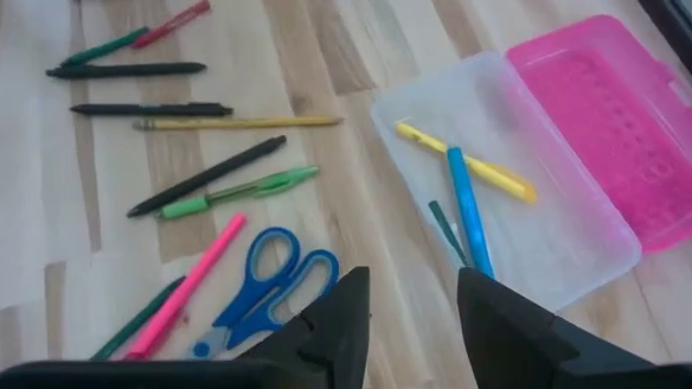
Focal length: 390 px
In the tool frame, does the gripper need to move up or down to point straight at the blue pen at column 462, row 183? Move down.
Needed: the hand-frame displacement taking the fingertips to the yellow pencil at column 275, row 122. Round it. Roughly 0.10m left, 0.01m up and 0.26m forward.
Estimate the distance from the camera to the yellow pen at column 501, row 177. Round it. Depth: 0.33m.
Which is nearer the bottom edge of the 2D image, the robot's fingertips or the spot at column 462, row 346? The spot at column 462, row 346 is nearer the bottom of the 2D image than the robot's fingertips.
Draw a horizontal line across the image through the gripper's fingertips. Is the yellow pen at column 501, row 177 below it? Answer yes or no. No.
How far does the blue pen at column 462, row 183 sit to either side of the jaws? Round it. 0.06m right.
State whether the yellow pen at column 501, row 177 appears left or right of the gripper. right
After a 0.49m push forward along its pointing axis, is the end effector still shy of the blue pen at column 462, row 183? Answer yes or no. No
